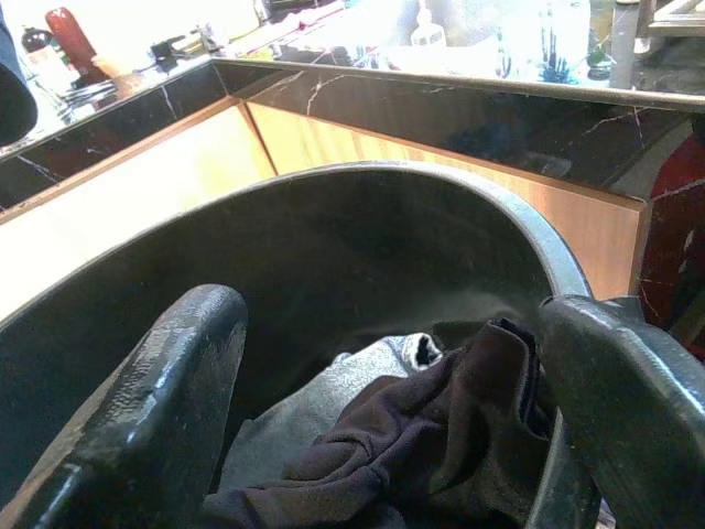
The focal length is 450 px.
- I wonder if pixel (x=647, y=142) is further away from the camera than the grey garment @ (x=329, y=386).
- Yep
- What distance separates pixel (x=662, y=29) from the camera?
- Close to 35.3 cm.
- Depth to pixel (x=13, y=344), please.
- That's 24.7 cm.
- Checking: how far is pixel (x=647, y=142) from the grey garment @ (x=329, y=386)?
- That's roughly 30.2 cm.
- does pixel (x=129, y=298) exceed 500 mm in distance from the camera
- Nope
